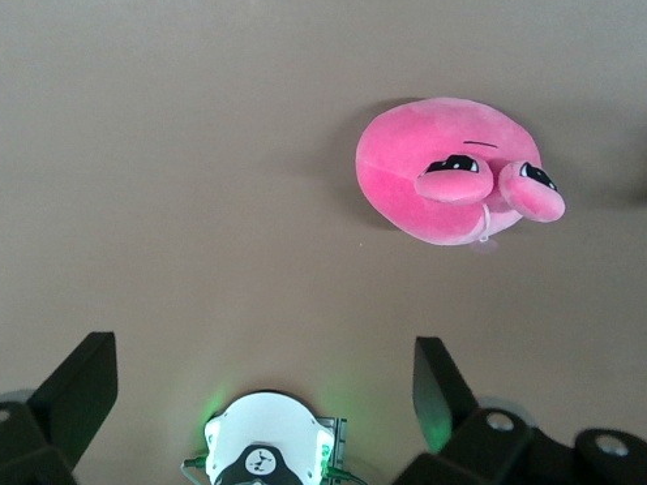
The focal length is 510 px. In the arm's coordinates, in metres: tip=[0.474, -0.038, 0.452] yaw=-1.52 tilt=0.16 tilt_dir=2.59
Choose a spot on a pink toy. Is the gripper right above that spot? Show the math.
Pink toy: pixel (448, 168)
Where the gripper would land: (323, 144)
Error right in the image ≈ 0.114 m
Error up in the image ≈ 0.007 m (measured in the arm's xy plane; from this camera angle, the point appears below the landing spot)
Image right, in the arm's axes = (cos(yaw), sin(yaw)) = (cos(-1.52), sin(-1.52)) = (0.051, -0.999)
Image up, in the arm's axes = (-sin(yaw), cos(yaw)) = (0.999, 0.051)
Move = error right × image right + error up × image up = 0.114 × (0.051, -0.999) + 0.007 × (0.999, 0.051) = (0.013, -0.114) m
Goal = tip + move = (0.474, -0.038) + (0.013, -0.114) = (0.487, -0.152) m
Distance to move = √(0.013² + (-0.114)²) = 0.115 m
Lined up (within 0.02 m)? 0.115 ≥ 0.02, so no
